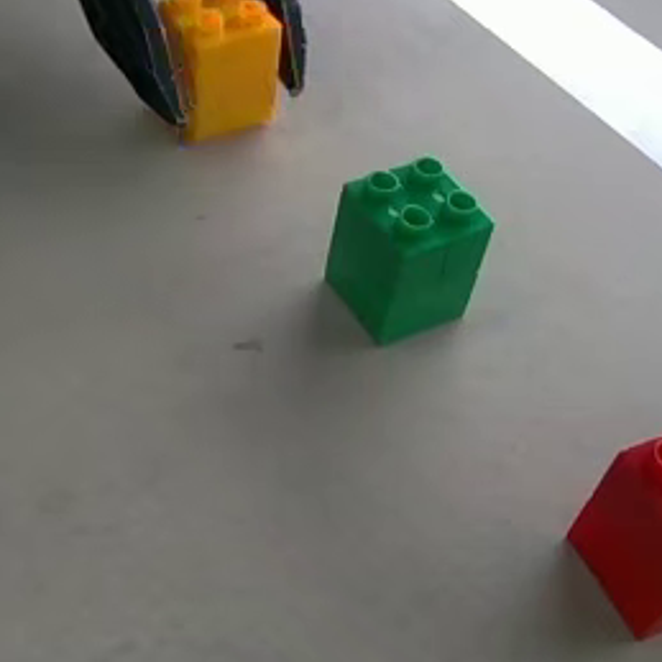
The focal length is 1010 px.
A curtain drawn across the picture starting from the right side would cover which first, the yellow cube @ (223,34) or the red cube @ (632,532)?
the red cube

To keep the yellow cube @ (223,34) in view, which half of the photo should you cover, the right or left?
right

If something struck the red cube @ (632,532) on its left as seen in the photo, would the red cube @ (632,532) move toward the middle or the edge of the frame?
the edge

